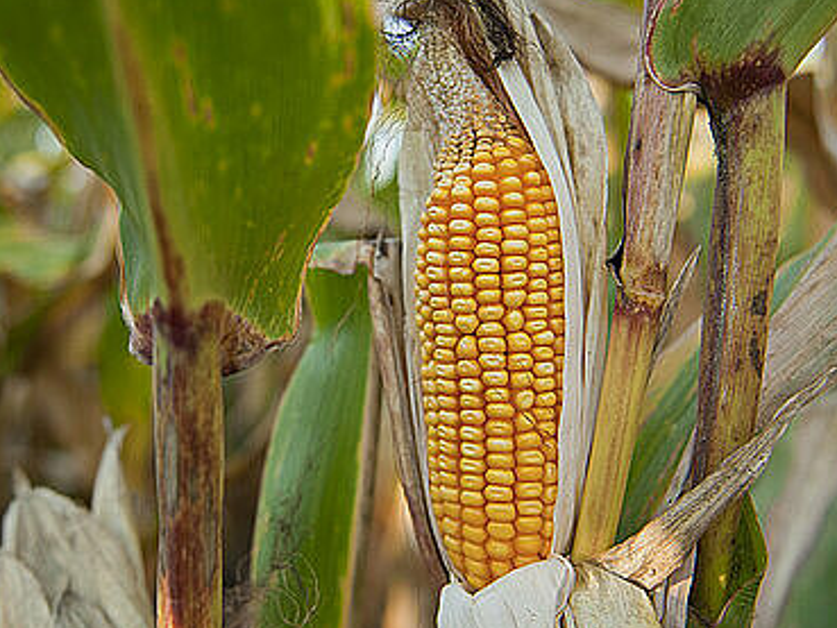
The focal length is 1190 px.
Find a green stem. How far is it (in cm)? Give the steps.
Position in the image: (736, 311)
Edges: (708, 620), (754, 94)
Size in pixels = √((754 - 708)² + (620 - 94)²) = 528 px
Physical size ≈ 16.8 cm
Distance from the camera = focal length · physical size / size in pixels = 1190 · 16.8 / 528 = 37.9 cm
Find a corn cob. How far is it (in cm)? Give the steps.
Position in the image: (493, 348)
Edges: (488, 107), (493, 579)
Size in pixels = √((493 - 488)² + (579 - 107)²) = 472 px
Physical size ≈ 15.8 cm
Distance from the camera = focal length · physical size / size in pixels = 1190 · 15.8 / 472 = 39.8 cm
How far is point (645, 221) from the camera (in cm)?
38.1
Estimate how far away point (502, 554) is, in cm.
40.4
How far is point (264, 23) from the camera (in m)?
0.300
